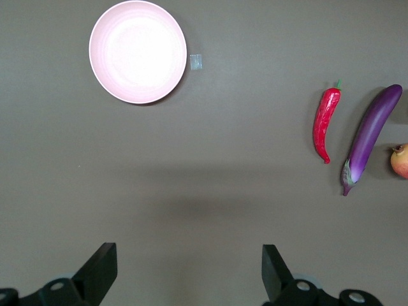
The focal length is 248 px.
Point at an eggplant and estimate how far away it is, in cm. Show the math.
Pixel: (370, 137)
Opposite edges: (343, 184), (392, 85)
Size in pixels = sqrt((392 - 343)**2 + (184 - 85)**2) = 110 px
Real size ~ 22.2 cm
Distance from the camera = focal length * real size / size in pixels = 248 * 22.2 / 110 = 50.1 cm
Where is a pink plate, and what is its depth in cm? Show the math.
Pixel: (137, 51)
Opposite edges: (101, 15), (174, 88)
Size in pixels = sqrt((174 - 101)**2 + (88 - 15)**2) = 103 px
Real size ~ 19.5 cm
Distance from the camera = focal length * real size / size in pixels = 248 * 19.5 / 103 = 47.0 cm
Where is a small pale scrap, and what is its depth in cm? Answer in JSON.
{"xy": [196, 62], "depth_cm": 51.3}
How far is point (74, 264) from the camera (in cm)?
59.0
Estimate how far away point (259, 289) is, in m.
0.594
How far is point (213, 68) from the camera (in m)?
0.515
